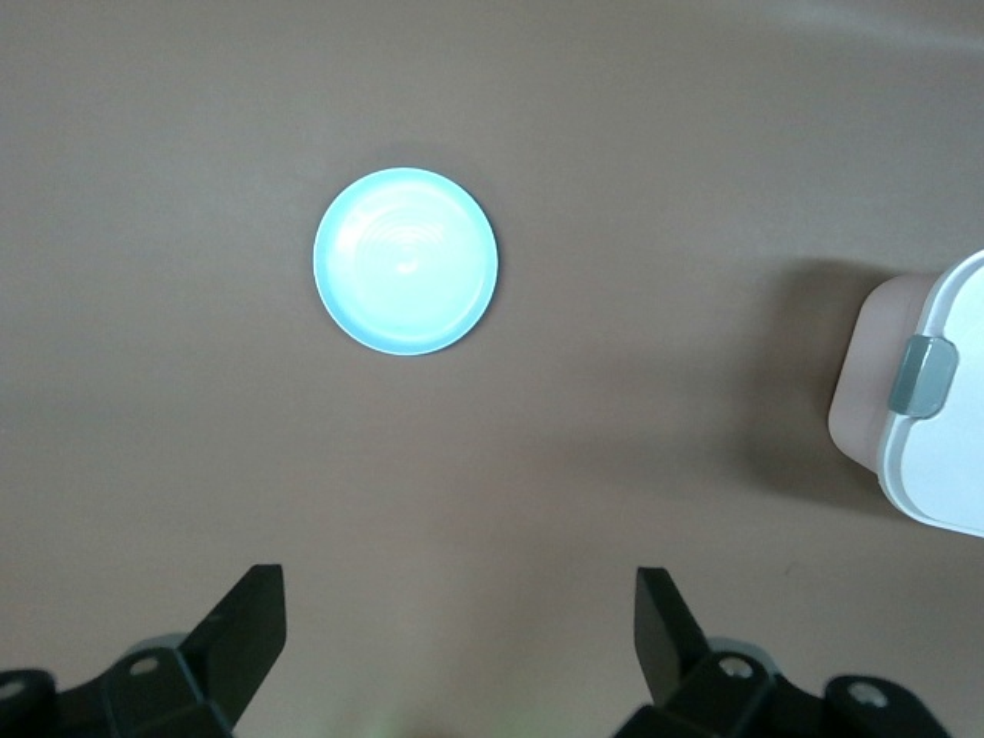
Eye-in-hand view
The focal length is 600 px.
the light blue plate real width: 18.4 cm.
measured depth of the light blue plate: 60.2 cm.
